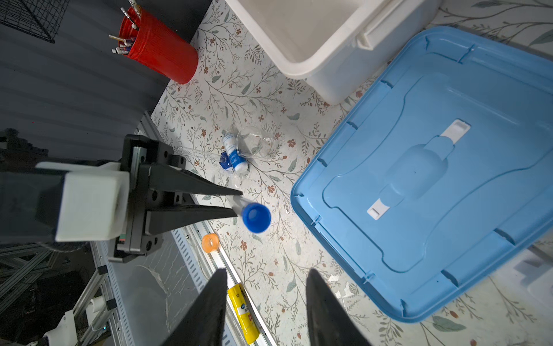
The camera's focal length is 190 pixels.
**For a grab at the centre of this view, which way would the grab be too far relative to the blue lid located at (423, 192), left or right? Format: JSON**
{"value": "left"}

**Would rotating the camera to the left push the blue lid located at (423, 192) further from the centre of view? Format: JSON**
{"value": "yes"}

